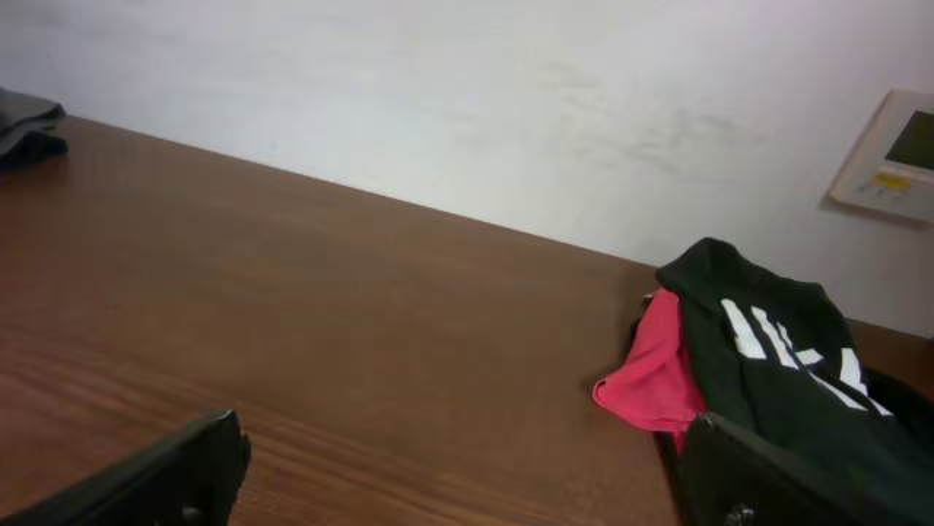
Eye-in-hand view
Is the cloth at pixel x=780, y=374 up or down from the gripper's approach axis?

Down.

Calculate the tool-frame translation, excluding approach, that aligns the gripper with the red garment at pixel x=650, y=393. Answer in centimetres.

Right 14.5 cm and down 17.5 cm.

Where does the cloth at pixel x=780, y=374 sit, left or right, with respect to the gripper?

Right.

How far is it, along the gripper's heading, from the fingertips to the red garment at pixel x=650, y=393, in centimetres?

22.2 cm.

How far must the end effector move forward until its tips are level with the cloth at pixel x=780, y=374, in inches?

8.9 in.

